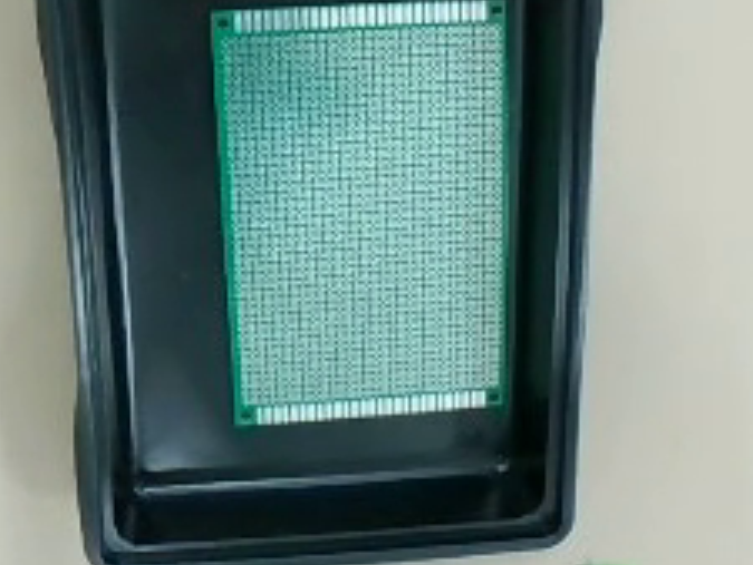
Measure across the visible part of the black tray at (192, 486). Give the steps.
Physical size: about 13.0 cm
Edges: (69, 223), (584, 204)
Size in pixels = sqrt((584 - 69)^2 + (223 - 204)^2) = 515 px
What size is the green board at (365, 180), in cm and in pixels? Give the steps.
Physical size: about 11.8 cm
Edges: (358, 3), (376, 414)
Size in pixels = sqrt((376 - 358)^2 + (414 - 3)^2) = 411 px
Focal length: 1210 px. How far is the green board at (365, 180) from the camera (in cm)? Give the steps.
Distance from the camera = focal length * physical size / size in pixels = 1210 * 11.8 / 411 = 34.7 cm
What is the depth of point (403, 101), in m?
0.321
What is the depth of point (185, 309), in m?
0.334
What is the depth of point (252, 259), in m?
0.332
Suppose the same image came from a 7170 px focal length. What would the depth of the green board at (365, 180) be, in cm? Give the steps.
Distance from the camera = focal length * physical size / size in pixels = 7170 * 11.8 / 411 = 205.9 cm
